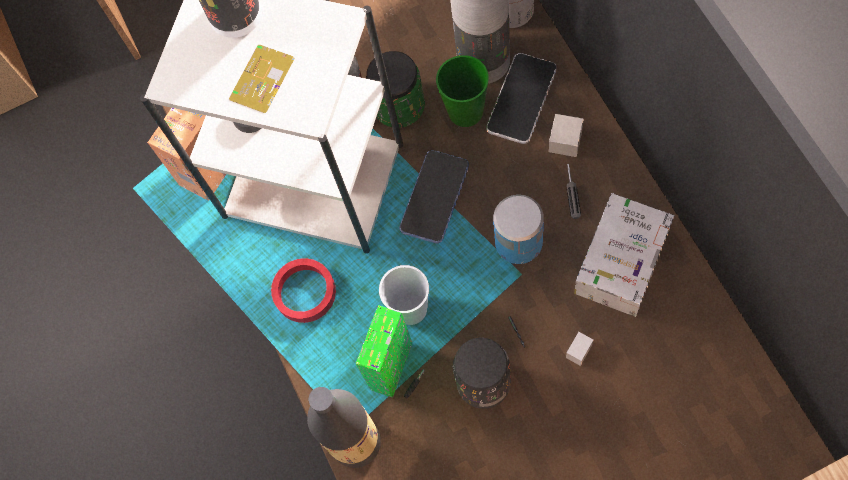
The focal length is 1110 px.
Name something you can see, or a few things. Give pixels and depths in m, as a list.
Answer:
- screwdriver (573, 197): 1.741 m
- phone (521, 98): 1.816 m

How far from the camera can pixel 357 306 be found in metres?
1.72

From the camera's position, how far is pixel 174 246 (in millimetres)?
2481

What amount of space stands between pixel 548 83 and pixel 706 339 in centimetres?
48.8

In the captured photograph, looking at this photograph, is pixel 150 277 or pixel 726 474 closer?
pixel 726 474

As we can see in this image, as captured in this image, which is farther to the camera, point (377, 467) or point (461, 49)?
point (461, 49)

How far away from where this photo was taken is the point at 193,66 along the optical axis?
142.4cm

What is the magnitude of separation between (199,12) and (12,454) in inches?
51.24

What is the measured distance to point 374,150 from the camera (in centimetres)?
180.0

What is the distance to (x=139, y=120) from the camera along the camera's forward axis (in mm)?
2600

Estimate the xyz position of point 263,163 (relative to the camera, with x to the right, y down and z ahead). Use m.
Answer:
(-0.229, -0.109, 1.588)

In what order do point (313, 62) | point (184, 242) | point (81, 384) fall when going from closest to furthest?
point (313, 62)
point (184, 242)
point (81, 384)

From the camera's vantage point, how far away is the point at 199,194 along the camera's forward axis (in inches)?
70.89

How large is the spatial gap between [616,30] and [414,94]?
32.5cm

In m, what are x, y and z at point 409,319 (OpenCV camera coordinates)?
(-0.022, 0.119, 1.660)

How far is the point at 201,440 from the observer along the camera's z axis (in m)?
2.32

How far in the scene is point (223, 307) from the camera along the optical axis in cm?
242.1

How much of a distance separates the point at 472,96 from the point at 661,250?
1.306 ft
